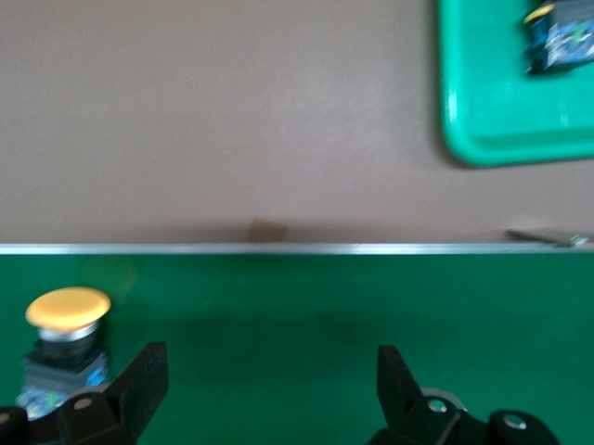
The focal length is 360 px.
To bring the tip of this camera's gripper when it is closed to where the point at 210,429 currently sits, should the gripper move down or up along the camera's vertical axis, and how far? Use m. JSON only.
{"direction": "down", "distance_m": 0.073}

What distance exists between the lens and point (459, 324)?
21.6cm

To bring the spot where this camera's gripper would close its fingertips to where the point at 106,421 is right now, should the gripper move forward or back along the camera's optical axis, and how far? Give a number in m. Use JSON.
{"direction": "back", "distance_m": 0.066}

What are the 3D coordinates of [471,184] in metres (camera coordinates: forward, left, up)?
(0.275, -0.133, 0.030)

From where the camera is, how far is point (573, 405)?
220mm

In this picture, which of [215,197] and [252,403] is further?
[215,197]

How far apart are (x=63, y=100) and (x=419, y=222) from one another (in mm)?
296

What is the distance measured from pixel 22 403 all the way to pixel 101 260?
95 millimetres

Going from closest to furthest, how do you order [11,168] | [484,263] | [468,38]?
[484,263] < [468,38] < [11,168]

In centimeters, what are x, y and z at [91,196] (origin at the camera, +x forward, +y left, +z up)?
(29.0, 16.9, 2.3)

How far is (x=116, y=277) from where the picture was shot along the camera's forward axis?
22.0cm

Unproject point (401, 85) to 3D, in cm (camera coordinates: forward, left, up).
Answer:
(26.7, -7.6, 10.3)

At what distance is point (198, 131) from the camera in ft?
0.916

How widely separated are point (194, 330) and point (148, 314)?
0.098ft

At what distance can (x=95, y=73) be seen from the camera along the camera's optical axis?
0.909 feet

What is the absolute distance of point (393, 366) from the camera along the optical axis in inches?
5.00

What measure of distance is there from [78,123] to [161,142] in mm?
69

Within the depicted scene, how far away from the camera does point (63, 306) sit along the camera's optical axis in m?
0.208

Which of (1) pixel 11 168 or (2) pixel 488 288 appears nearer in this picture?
(2) pixel 488 288

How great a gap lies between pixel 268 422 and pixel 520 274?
0.180 metres

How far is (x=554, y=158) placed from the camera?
0.252 metres

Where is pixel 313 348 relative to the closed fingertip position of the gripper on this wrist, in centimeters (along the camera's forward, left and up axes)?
(5.8, -1.9, -1.7)

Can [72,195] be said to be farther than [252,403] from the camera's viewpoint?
Yes

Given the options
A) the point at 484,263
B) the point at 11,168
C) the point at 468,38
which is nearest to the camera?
the point at 484,263

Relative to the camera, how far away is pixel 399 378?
12.0 cm

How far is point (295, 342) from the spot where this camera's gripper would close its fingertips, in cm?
6.0

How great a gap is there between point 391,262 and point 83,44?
28.1 centimetres
